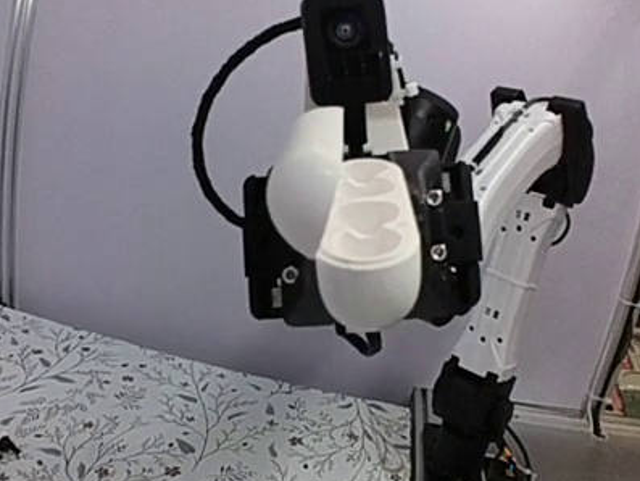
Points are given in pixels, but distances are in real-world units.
**Q: distance between the spot at x=234, y=128 and the spot at x=308, y=283?**
61.6 cm

**If I'm looking through this camera, how far away is the spot at x=160, y=260?**
83.8 cm

**How far does the spot at x=308, y=283 lie from the point of view of this shot?**
19.9 cm

**i need the depth for the spot at x=136, y=217**
83.0 cm

**Range to the spot at x=194, y=467?**
55.3 cm

**Check which of the spot at x=581, y=465 and the spot at x=234, y=128 is farther from the camera.**
the spot at x=234, y=128

**Could you estimate how far the spot at x=405, y=404 is from the camera?**
82.3 cm

